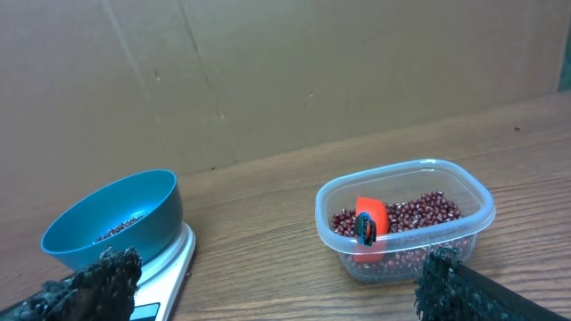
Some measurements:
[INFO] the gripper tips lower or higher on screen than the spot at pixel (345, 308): higher
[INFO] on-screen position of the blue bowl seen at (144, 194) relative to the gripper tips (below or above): above
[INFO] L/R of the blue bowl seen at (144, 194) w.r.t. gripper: left
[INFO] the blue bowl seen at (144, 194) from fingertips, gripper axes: left 0.220 m, down 0.168 m, forward 0.315 m
